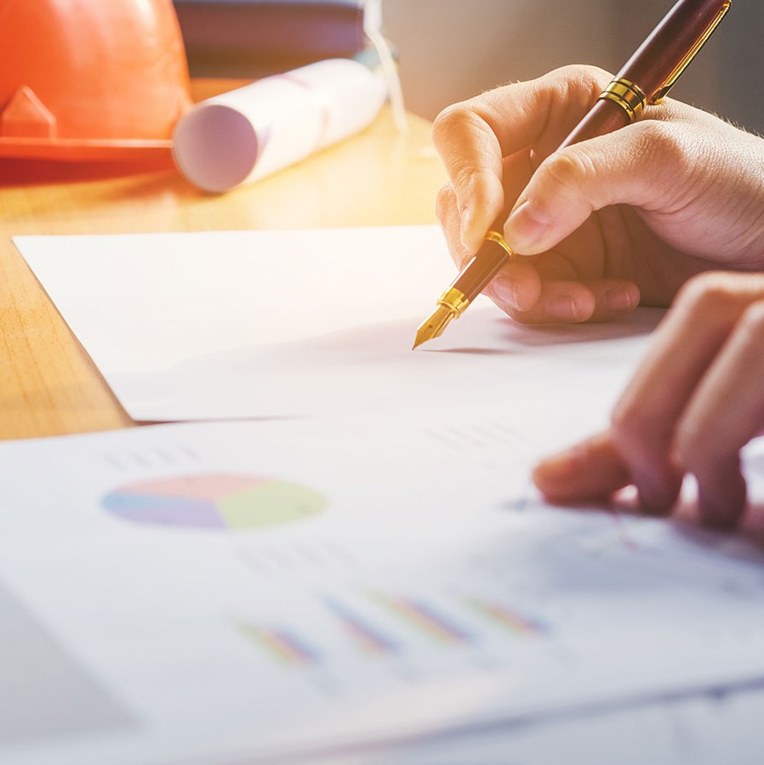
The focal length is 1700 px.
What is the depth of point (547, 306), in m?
0.787
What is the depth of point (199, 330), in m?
0.747
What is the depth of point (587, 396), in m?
0.671
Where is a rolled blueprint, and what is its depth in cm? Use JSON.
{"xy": [275, 121], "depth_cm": 104.9}
